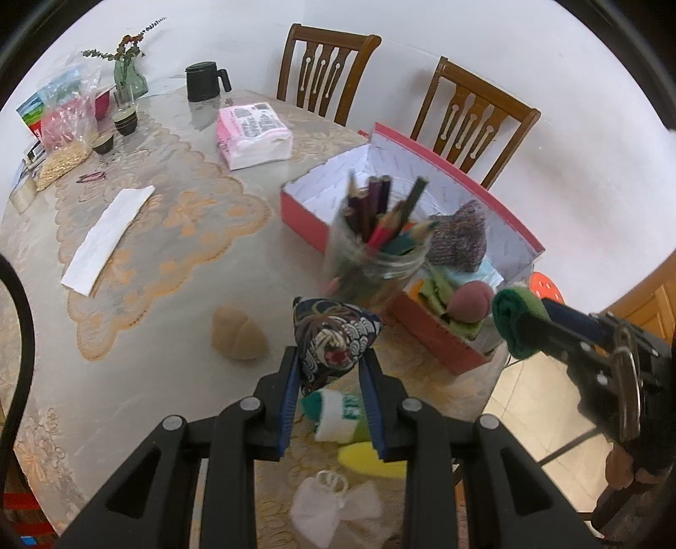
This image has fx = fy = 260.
Pixel (251, 335) appears at a camera distance of 20.5 cm.
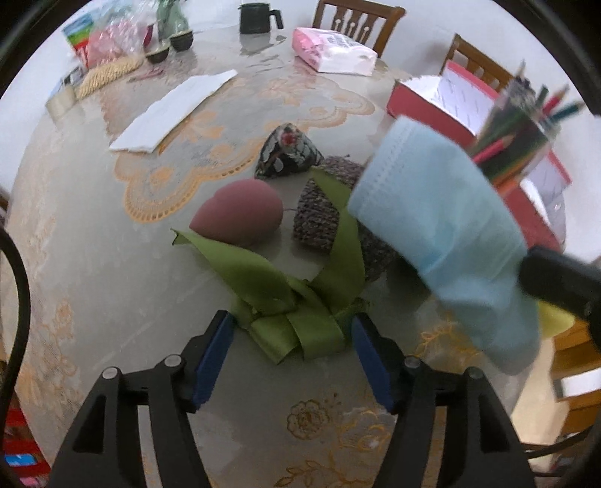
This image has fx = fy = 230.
Pixel (414, 147) appears at a camera distance of 6.2 cm.
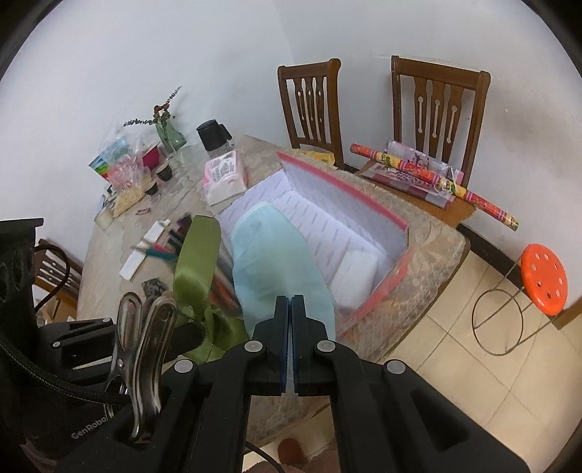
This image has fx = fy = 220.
Pixel (160, 302) appears at a camera distance of 6.6 cm.
